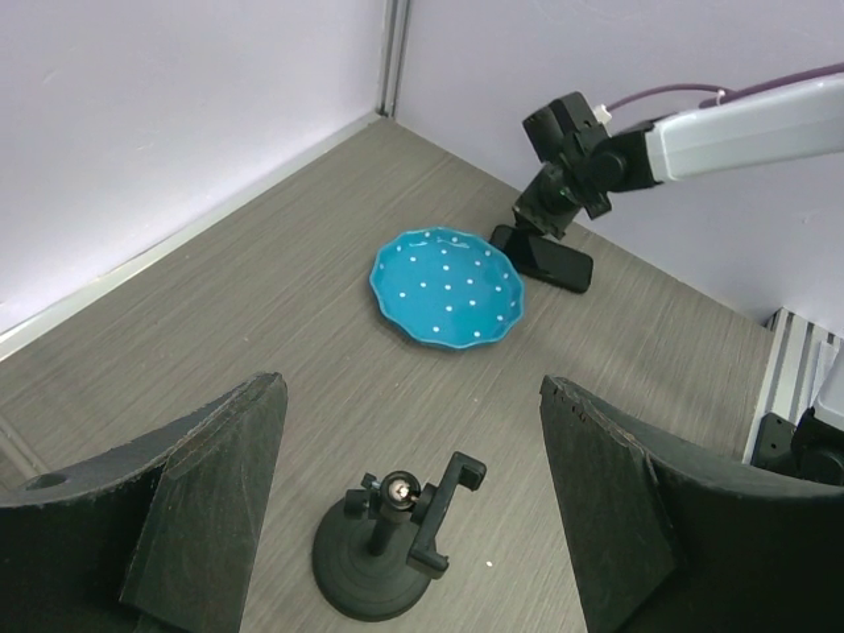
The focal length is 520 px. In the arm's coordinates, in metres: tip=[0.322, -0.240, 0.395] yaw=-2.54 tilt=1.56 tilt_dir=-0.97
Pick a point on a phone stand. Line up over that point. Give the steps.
Phone stand: pixel (387, 553)
Going straight down, the gripper lands at: (357, 613)
Error right in the picture ≈ 0.022 m
Error up in the picture ≈ 0.047 m
Picture right, in the arm's axes = (cos(yaw), sin(yaw)) = (cos(-2.54), sin(-2.54)) = (-0.824, -0.566)
Picture up, in the arm's axes = (-sin(yaw), cos(yaw)) = (0.566, -0.824)
Move = error right · picture right + error up · picture up = 0.022 · (-0.824, -0.566) + 0.047 · (0.566, -0.824) = (0.008, -0.051) m
New position = tip + move = (0.322, -0.240) + (0.008, -0.051) = (0.330, -0.291) m
Length of the move = √(0.008² + (-0.051)²) = 0.052 m
Lined up already (within 0.02 m)? 0.052 ≥ 0.02, so no
